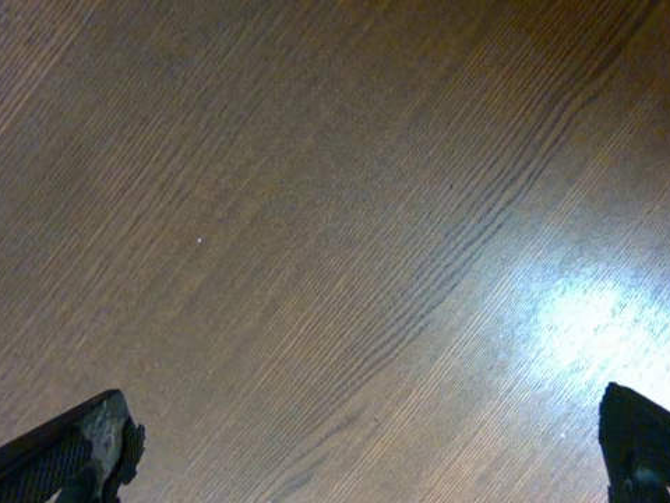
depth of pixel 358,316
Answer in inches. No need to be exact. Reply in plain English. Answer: The depth of pixel 358,316 is 11 inches.
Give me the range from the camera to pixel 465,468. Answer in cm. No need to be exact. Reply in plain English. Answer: Measured from the camera, pixel 465,468 is 31 centimeters away.
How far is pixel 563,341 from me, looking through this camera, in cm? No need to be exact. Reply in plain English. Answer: Looking through the camera, pixel 563,341 is about 31 centimeters away.
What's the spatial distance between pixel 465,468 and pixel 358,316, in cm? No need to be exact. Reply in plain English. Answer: The straight-line distance between pixel 465,468 and pixel 358,316 is 13 centimeters.
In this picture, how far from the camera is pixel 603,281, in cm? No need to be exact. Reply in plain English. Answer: From the viewpoint of this photo, pixel 603,281 is 30 centimeters away.
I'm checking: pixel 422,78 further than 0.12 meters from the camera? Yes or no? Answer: Yes
